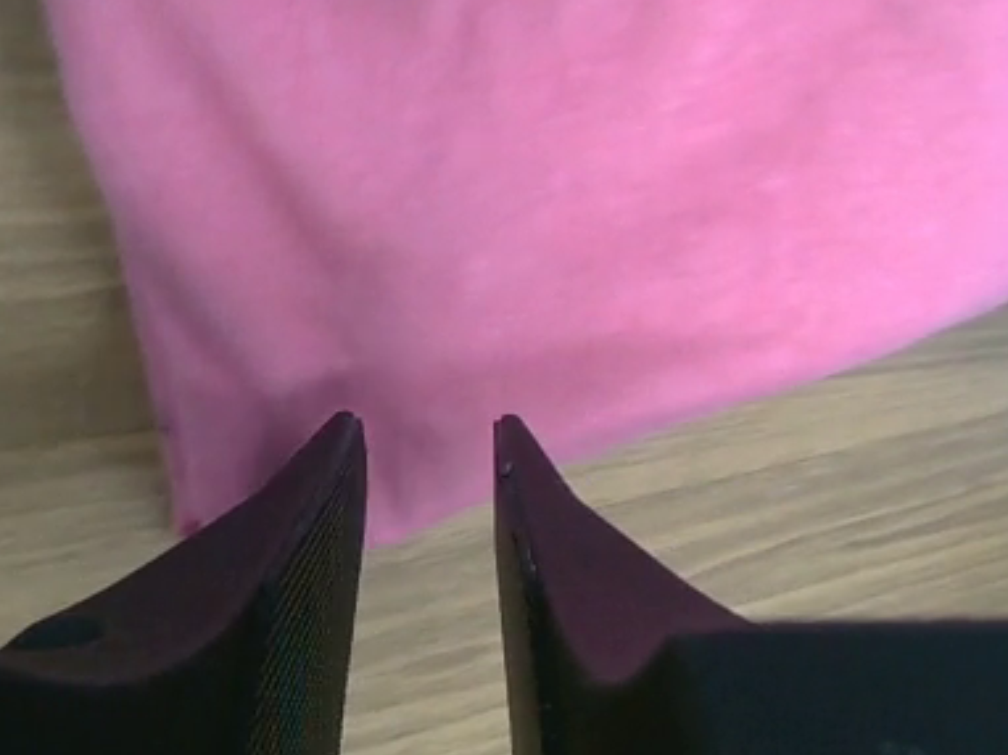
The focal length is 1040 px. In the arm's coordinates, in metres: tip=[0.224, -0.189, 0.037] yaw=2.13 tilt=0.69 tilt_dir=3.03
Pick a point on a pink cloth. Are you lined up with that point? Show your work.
Pink cloth: pixel (597, 51)
Spot straight below the gripper: (373, 372)
Offset right in the image ~ 0.041 m
Offset up in the image ~ 0.048 m
Image right, in the arm's axes = (cos(yaw), sin(yaw)) = (cos(2.13), sin(2.13)) = (-0.531, 0.848)
Image up, in the arm's axes = (-sin(yaw), cos(yaw)) = (-0.848, -0.531)
Move = offset right * image right + offset up * image up = 0.041 * (-0.531, 0.848) + 0.048 * (-0.848, -0.531) = (-0.062, 0.009) m
New position = tip + move = (0.224, -0.189) + (-0.062, 0.009) = (0.162, -0.180) m
Length of the move = sqrt((-0.062)**2 + 0.009**2) = 0.063 m
Lined up (within 0.02 m)? 0.063 >= 0.02, so no
